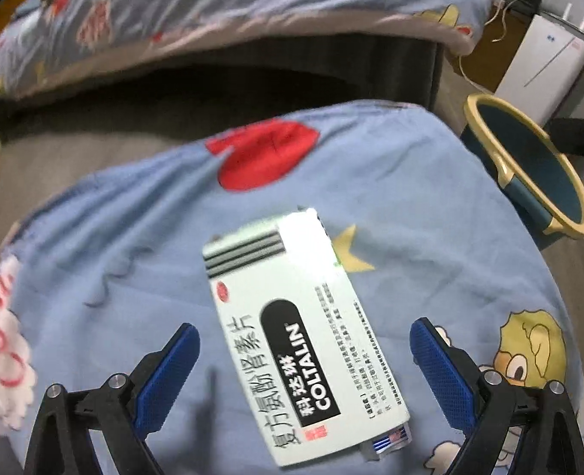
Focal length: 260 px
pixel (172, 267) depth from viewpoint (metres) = 0.16
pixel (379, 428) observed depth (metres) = 0.09
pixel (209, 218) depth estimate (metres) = 0.17
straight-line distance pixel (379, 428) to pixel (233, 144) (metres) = 0.20
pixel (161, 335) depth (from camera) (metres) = 0.13
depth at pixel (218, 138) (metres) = 0.19
